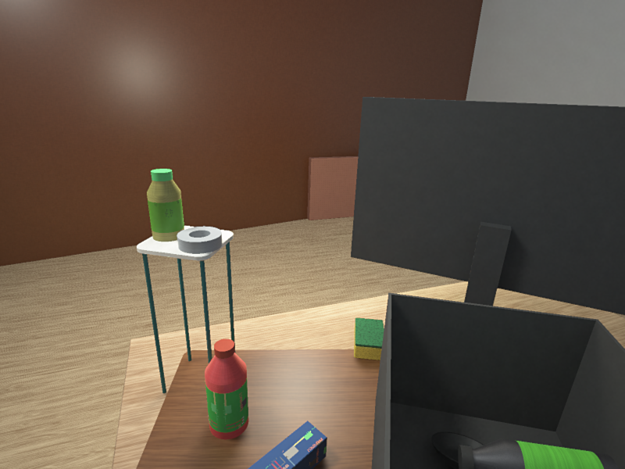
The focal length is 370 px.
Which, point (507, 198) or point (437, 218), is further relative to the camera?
point (437, 218)

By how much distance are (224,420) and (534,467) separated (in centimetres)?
41.4

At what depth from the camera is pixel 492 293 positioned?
0.761 m

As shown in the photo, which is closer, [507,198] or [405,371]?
[405,371]

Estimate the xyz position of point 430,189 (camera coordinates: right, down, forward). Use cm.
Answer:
(24.7, -9.4, 77.2)

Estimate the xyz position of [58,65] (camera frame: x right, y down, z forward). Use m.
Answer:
(-1.584, -1.057, 2.309)

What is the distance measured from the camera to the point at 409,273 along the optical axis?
101.99 inches

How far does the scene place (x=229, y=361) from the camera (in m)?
0.551

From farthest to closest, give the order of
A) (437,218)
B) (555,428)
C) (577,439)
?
1. (437,218)
2. (555,428)
3. (577,439)

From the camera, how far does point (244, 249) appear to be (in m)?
2.889

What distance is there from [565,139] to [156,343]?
2.594ft

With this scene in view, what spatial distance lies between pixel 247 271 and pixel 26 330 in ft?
4.026

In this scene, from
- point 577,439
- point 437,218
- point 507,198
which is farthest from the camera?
point 437,218

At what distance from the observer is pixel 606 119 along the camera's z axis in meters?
0.617

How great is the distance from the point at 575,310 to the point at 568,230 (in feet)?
1.363

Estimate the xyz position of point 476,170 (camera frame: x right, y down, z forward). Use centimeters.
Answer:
(32.2, -12.6, 72.4)

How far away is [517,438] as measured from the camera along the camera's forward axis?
598 mm

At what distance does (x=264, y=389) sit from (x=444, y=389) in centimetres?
31.8

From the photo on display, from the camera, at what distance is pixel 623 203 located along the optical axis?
2.111 ft

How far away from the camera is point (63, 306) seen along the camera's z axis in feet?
6.828

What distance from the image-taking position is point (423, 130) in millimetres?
741

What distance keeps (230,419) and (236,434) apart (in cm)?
3.7
